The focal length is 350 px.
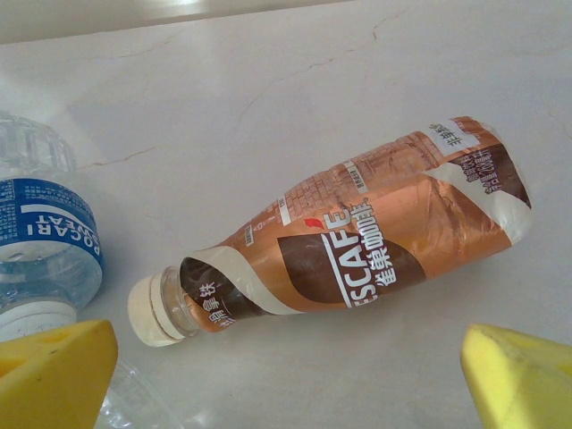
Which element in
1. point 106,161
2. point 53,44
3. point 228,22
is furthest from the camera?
point 53,44

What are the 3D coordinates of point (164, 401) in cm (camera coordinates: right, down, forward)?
(-5.1, 7.9, 14.7)

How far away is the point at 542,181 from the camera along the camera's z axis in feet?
0.604

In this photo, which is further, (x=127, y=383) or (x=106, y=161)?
(x=106, y=161)

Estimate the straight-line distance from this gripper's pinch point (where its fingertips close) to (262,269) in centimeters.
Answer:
4.6

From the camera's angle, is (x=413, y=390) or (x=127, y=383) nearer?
(x=413, y=390)

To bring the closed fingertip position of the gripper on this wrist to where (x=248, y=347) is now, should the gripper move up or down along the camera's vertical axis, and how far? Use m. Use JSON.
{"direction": "down", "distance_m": 0.026}

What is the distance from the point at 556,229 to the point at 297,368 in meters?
0.139

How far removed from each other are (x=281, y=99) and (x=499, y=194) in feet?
0.612

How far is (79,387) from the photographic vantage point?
8.0 cm

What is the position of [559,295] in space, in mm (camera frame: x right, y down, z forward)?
(117, 35, 148)

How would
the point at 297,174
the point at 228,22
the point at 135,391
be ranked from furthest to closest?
the point at 228,22, the point at 297,174, the point at 135,391

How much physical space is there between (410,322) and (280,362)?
5.9cm

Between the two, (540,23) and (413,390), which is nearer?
(413,390)

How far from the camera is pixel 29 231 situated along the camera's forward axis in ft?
0.493

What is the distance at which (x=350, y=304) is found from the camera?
13.6 cm

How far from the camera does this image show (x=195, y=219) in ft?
0.690

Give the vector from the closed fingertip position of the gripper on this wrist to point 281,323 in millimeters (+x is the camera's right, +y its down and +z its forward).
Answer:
(-2, 16, 67)

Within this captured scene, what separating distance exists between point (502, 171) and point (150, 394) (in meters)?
0.166

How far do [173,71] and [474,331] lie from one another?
33.2 cm

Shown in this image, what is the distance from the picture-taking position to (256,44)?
1.098ft

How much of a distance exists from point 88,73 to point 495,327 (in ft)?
1.359

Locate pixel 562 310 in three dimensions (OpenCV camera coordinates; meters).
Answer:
(0.115, 0.040, 0.144)

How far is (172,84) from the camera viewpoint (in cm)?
31.6

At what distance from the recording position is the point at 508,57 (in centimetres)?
25.6

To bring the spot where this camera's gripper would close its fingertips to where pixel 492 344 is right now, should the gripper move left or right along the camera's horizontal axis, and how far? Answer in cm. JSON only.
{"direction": "right", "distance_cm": 4.8}

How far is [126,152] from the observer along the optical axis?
0.265 metres
